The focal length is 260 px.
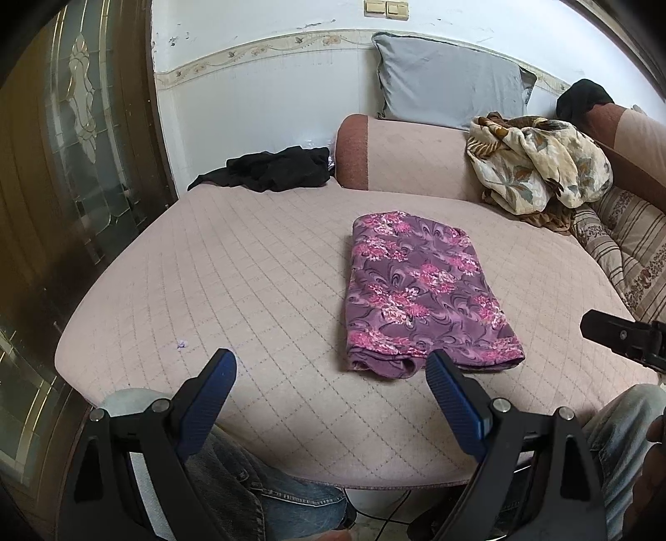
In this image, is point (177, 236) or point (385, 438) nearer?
point (385, 438)

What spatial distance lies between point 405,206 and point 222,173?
575mm

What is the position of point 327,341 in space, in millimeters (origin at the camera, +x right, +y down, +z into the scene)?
(-3, 73, 290)

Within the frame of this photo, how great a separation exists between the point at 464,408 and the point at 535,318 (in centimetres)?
35.4

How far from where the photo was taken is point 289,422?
0.219 metres

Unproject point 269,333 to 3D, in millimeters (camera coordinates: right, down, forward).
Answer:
(-73, 66, 299)

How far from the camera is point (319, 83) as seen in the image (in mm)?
740

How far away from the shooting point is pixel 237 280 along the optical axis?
0.378 metres

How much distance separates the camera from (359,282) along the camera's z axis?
323 mm

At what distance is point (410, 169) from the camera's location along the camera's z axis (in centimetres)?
66.7

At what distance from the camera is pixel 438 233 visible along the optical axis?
39.7 centimetres

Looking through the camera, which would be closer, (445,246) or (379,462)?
(379,462)

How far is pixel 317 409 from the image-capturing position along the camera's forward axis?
22.8cm

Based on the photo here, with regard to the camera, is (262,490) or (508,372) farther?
(508,372)

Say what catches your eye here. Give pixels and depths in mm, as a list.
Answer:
- quilted cover [249, 266]: 406 mm

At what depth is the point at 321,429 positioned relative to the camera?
0.706ft

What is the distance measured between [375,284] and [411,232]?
0.133m

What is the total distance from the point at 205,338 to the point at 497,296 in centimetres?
43.1
